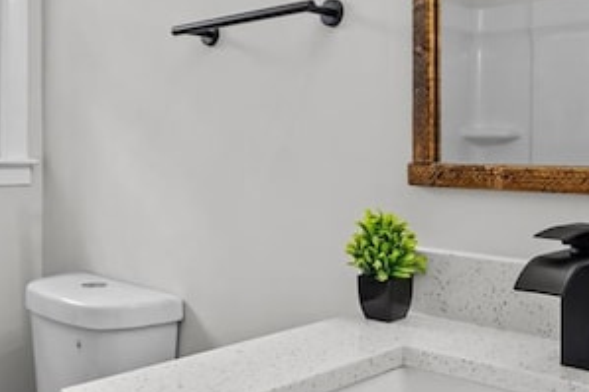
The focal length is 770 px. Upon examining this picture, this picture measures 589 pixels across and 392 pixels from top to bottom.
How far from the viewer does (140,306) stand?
1646 millimetres

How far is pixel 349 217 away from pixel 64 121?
1.03 meters

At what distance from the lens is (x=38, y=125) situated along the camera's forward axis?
7.04 feet

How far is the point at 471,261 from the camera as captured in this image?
1.16 m

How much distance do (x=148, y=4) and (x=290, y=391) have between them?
3.69ft

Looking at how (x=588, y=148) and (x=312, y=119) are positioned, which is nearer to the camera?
(x=588, y=148)

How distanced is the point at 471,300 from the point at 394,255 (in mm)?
135

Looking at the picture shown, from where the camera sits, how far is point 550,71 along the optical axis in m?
1.08

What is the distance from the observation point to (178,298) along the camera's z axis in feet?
5.62

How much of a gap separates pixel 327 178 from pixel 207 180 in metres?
0.34

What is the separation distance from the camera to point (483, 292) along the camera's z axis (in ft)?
3.77

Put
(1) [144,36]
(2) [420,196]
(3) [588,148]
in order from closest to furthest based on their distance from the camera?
1. (3) [588,148]
2. (2) [420,196]
3. (1) [144,36]

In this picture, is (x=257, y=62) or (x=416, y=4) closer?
(x=416, y=4)

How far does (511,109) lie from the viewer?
3.71ft

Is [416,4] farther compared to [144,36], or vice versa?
[144,36]

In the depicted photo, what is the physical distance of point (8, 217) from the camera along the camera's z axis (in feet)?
6.92

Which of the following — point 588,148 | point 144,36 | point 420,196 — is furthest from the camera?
point 144,36

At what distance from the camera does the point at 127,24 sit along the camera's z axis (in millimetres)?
1838

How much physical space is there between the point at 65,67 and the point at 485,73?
4.20ft

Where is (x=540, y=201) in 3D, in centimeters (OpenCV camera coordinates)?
(36, 1, 110)

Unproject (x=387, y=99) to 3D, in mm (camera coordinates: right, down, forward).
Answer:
(158, -164, 1281)

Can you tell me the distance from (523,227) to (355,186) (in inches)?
13.0

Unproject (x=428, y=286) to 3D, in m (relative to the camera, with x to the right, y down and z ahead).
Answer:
(0.21, 0.14, 1.21)
